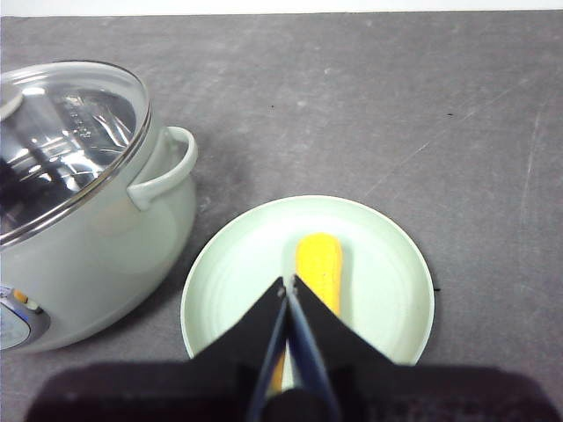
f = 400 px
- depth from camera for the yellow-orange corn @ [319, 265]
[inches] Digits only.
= 12.4
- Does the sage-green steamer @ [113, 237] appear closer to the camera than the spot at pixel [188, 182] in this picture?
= Yes.
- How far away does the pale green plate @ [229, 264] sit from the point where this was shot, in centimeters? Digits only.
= 36.7
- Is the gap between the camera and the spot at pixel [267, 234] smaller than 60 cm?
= Yes.
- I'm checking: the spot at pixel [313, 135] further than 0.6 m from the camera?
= No.
